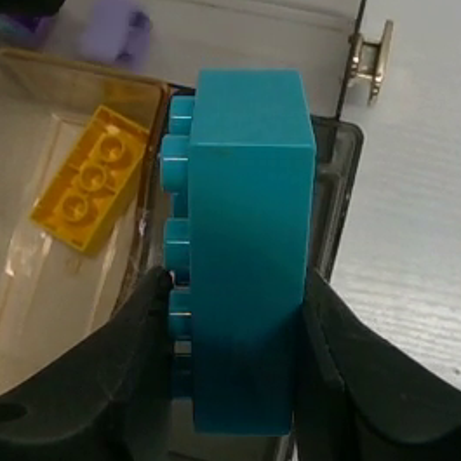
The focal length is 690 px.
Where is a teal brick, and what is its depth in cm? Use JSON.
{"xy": [242, 190], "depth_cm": 10.7}
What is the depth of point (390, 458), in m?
0.050
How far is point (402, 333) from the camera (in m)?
0.311
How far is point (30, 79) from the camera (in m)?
0.311
